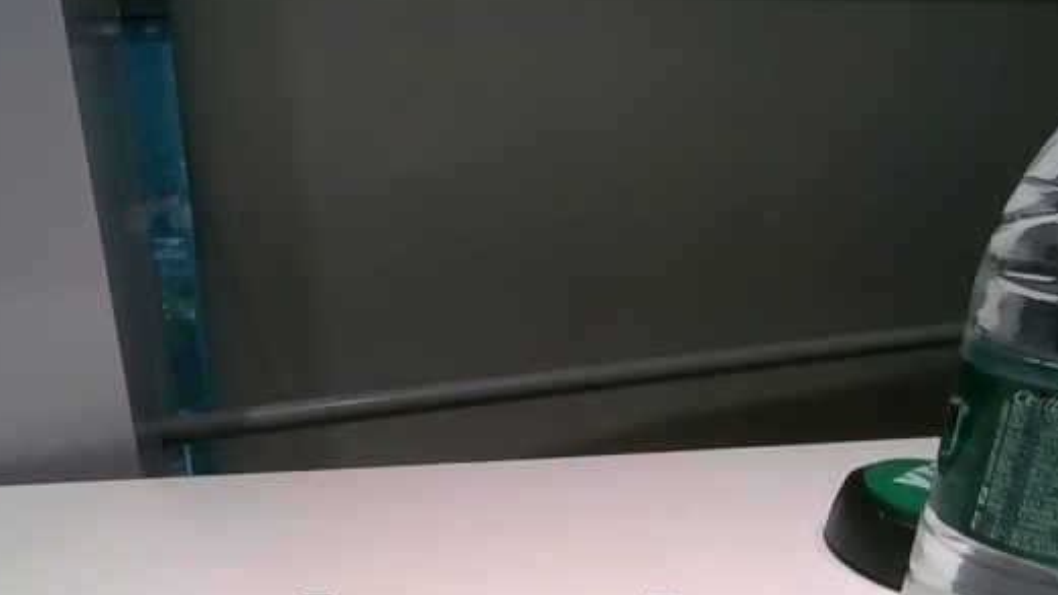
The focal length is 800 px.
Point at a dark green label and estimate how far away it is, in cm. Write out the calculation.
Location: (1020, 457)
Endpoints: (1008, 551), (1053, 391)
Apparent span = sqrt((1053 - 1008)^2 + (551 - 391)^2) = 166 px
Real span: about 5.0 cm
Distance from the camera = focal length * real span / apparent span = 800 * 5.0 / 166 = 24.1 cm
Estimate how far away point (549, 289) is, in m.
0.878
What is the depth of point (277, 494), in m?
0.432
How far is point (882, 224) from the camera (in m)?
0.935
